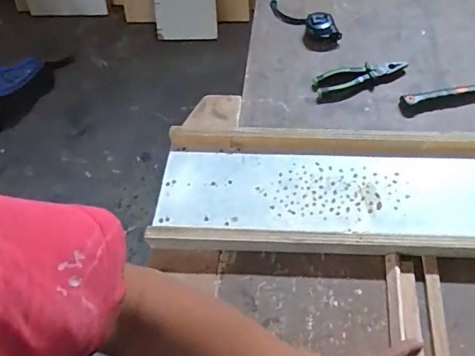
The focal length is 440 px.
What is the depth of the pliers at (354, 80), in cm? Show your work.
Edges: (312, 89), (407, 62)
Actual size across the line of sight ≈ 18.3 cm
Size in pixels = √((407 − 312)² + (89 − 62)²) = 99 px
Distance = focal length × actual size / size in pixels = 440 × 18.3 / 99 = 81.3 cm
